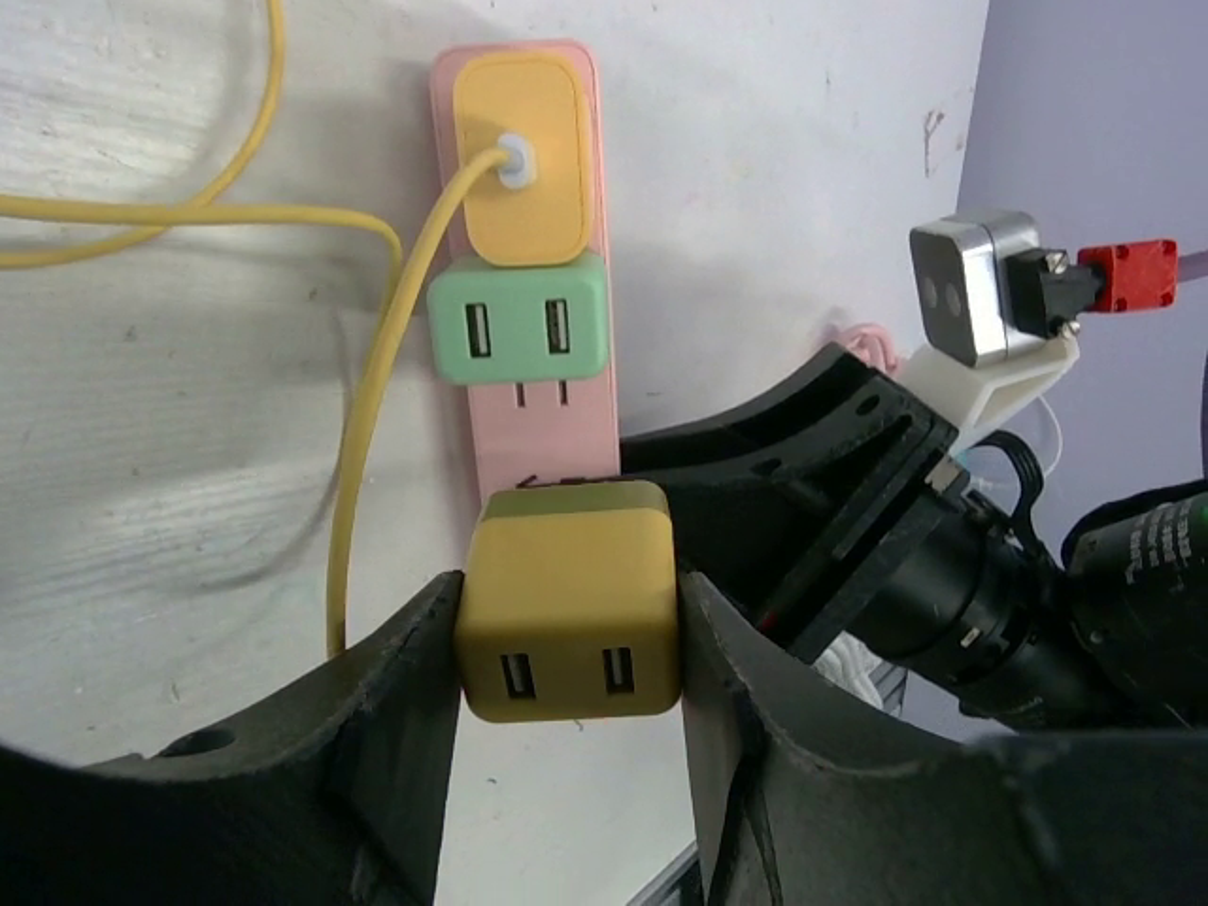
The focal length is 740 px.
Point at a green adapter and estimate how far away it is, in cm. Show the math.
Location: (520, 325)
Opposite edges: (430, 326), (609, 315)
Size in the image = √((609 - 430)² + (326 - 315)²) = 179 px
True size ≈ 4.2 cm
Depth = focal length · true size / size in the image = 740 · 4.2 / 179 = 17.4 cm
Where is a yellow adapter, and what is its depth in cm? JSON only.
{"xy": [516, 161], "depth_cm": 15.8}
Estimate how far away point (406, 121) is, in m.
0.20
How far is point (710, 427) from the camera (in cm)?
25.7
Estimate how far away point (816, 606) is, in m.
0.22
